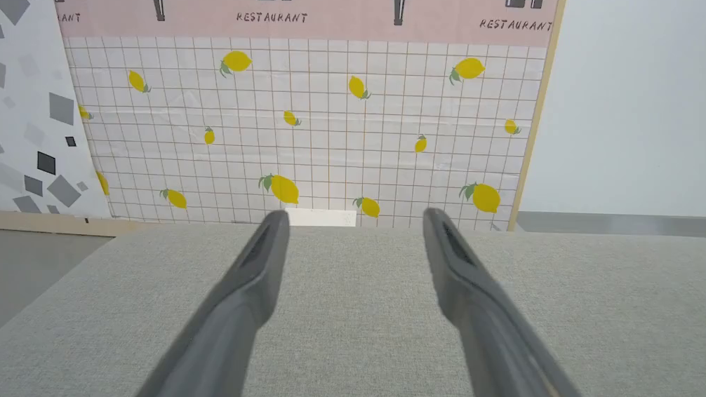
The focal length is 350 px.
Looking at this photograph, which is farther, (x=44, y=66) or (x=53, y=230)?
(x=53, y=230)

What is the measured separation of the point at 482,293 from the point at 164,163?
43.05 inches

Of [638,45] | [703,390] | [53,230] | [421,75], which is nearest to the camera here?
[703,390]

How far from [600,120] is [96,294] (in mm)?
1327

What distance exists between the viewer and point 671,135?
108.6 centimetres

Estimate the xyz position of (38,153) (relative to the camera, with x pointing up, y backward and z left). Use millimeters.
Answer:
(137, -985, 965)

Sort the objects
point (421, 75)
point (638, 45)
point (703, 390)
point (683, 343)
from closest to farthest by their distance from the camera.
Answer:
point (703, 390)
point (683, 343)
point (421, 75)
point (638, 45)

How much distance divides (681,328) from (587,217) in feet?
3.405

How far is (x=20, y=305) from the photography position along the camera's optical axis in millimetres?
831

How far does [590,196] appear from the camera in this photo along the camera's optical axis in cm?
118.2

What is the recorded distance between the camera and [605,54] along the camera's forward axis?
99.2cm

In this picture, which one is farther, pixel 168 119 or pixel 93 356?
pixel 168 119

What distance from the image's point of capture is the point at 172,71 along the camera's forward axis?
0.878 meters

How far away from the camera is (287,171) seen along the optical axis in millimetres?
988

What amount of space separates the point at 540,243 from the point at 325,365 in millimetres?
350

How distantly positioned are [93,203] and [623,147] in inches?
68.06

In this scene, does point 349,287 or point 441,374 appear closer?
point 441,374

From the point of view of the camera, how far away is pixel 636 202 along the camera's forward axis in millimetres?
1189

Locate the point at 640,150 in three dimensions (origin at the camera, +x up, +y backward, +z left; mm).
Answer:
(158, -1110, -942)

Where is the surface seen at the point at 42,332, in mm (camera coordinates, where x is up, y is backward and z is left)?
(-131, -310, 301)

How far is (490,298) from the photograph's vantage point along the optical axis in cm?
7.5

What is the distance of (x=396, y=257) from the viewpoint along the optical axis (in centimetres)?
42.7

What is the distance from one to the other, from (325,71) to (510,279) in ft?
2.249
